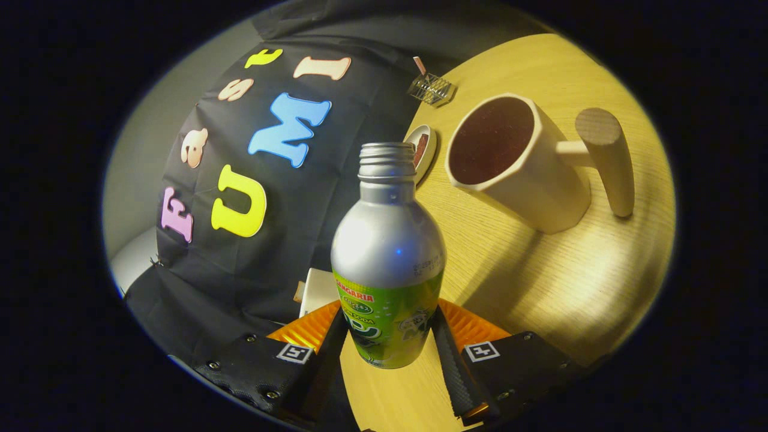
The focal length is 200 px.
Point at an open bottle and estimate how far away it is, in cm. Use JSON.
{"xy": [387, 258], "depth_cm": 8.5}
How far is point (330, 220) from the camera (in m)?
0.734
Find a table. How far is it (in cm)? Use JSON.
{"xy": [540, 270], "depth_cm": 14.3}
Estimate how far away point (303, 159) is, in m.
0.663
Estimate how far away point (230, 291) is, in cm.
67.6
